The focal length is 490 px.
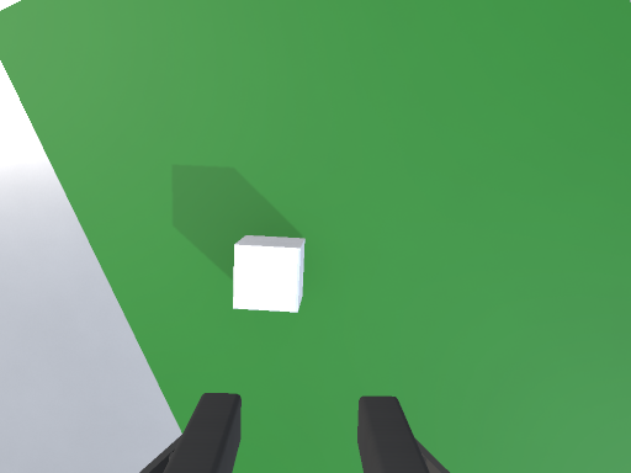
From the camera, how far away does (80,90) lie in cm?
21.4

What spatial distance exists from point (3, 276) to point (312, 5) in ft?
0.617

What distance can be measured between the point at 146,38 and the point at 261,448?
19.6 cm

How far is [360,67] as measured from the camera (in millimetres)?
206

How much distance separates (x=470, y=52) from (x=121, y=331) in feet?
0.659

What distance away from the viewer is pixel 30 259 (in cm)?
22.7

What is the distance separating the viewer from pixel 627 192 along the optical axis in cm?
20.9

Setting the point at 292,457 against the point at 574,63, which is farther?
the point at 292,457

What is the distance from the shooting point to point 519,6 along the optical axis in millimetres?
200

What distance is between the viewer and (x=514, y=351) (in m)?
0.222

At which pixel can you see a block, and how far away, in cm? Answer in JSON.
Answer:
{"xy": [269, 274], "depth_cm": 19.5}

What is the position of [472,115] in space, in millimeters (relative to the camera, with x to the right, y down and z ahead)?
(67, -52, 207)

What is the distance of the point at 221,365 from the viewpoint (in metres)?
0.230

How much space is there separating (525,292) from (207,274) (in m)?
0.144

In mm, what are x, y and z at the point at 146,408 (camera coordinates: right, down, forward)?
(-82, 83, 236)

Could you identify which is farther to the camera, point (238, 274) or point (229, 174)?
point (229, 174)

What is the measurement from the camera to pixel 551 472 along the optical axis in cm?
23.0
